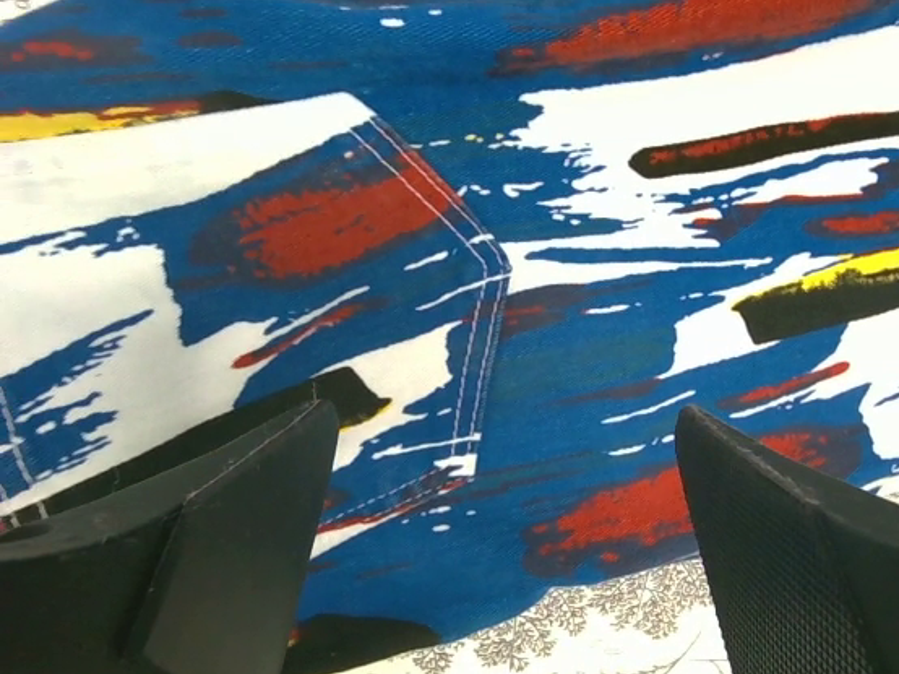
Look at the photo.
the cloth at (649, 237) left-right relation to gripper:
right
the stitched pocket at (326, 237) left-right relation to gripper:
left
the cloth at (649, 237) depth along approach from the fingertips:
8 centimeters
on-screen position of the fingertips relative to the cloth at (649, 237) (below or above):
below
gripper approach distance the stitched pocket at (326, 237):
7 centimeters
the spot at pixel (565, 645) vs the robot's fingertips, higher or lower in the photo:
lower
